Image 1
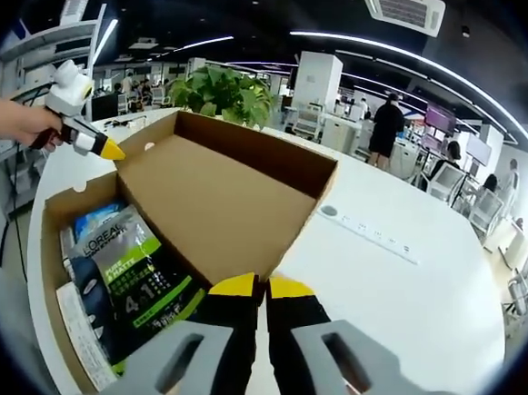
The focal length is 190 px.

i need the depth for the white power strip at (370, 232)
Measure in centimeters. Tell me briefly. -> Approximately 37.5 centimeters.
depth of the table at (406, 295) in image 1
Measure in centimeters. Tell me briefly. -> That's 22.8 centimeters.
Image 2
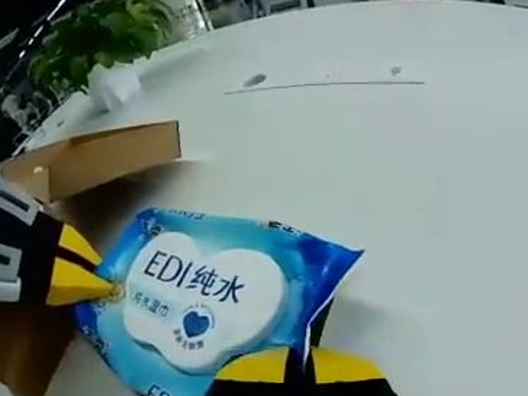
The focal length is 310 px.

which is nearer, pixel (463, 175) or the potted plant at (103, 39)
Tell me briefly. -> Pixel (463, 175), by the look of it.
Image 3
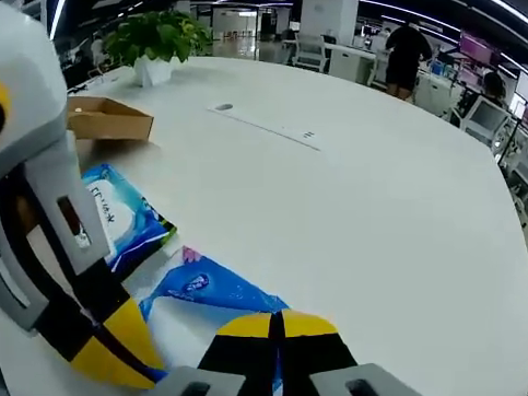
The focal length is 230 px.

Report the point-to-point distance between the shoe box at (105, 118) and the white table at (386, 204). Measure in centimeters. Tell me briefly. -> My estimate is 40.7 centimeters.
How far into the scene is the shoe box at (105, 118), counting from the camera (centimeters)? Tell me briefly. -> The shoe box at (105, 118) sits about 26.3 centimeters away.
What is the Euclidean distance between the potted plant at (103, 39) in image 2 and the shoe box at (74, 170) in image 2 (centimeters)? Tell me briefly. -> I get 53.6 centimeters.
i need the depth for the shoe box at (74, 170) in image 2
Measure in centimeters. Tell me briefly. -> It's about 21.2 centimeters away.
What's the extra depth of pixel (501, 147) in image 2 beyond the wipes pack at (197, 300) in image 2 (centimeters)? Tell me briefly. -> Roughly 4.5 centimeters farther from the camera.
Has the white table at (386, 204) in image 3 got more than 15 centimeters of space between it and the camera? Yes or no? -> Yes
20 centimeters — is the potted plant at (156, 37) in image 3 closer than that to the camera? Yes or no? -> No
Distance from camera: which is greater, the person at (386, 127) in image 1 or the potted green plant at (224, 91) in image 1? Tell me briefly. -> That's the person.
